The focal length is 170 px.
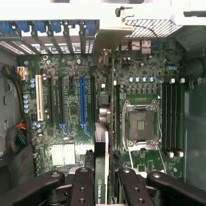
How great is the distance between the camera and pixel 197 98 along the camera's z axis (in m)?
0.317

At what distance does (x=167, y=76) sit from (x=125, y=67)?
0.085m

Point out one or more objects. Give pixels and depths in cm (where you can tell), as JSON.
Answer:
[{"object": "square silver socket", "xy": [141, 124], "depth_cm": 34.6}, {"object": "motherboard", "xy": [69, 129], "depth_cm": 33.1}, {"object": "gpu", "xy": [101, 185]}]

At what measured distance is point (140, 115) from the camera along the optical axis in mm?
344

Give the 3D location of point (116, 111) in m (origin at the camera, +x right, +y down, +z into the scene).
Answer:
(0.026, 0.017, 0.339)

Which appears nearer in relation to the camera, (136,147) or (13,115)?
(13,115)

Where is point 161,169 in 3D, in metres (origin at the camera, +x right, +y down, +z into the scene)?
(0.123, 0.140, 0.358)

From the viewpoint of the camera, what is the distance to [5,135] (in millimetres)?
257

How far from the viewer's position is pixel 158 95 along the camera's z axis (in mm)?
347

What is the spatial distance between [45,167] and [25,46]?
0.232 metres

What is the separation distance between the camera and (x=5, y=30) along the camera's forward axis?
0.199 metres

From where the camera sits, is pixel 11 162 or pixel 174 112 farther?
pixel 174 112

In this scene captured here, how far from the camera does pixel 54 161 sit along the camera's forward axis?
329 mm

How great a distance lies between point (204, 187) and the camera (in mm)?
300

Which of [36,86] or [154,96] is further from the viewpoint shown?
[154,96]

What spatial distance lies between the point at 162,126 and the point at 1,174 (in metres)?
0.293

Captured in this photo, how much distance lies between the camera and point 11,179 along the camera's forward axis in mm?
226

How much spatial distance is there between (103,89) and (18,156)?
182 mm
